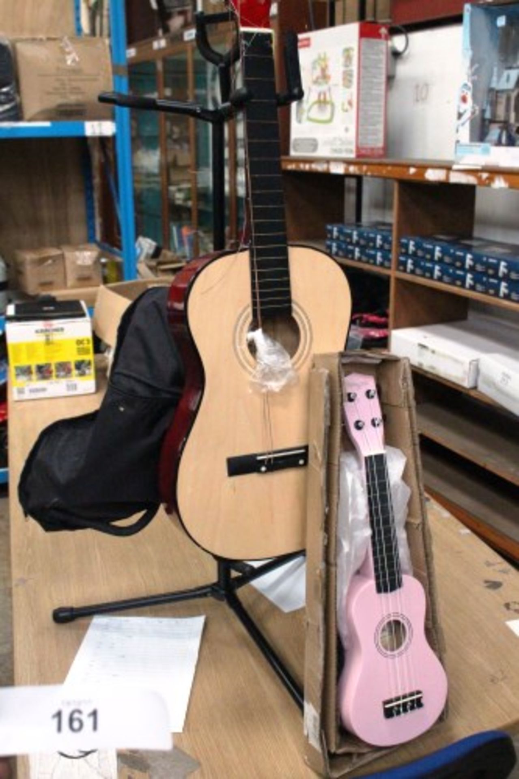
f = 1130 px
Operator: distance from camera to point x=293, y=517? (in meters) A rough figure will do. Number only.
Robot: 1.7
Operator: Depth estimate for the black guitar stand seen at x=216, y=120, please. (in meters) A rough figure will do. Number only.
Robot: 1.8
Operator: Depth estimate for the ukulele string seen at x=396, y=557, please. (in meters) A rough figure will do. Number only.
Robot: 1.6
Operator: From this vantage point, how far off is the clear plastic wrapping seen at x=360, y=523? (in meters) A rough figure will do. Number only.
Robot: 1.5
Operator: How far away from the viewer does point x=191, y=465 sit? (in meters) A rough figure will do. Number only.
Robot: 1.6
Operator: i need the depth for point x=189, y=559
(in meters) A rough figure will do. Number only.
Robot: 2.0
Operator: Compute the depth of the black gig bag seen at x=111, y=435 in camera coordinates. (in meters) A rough figure will do. Number only.
Robot: 1.8
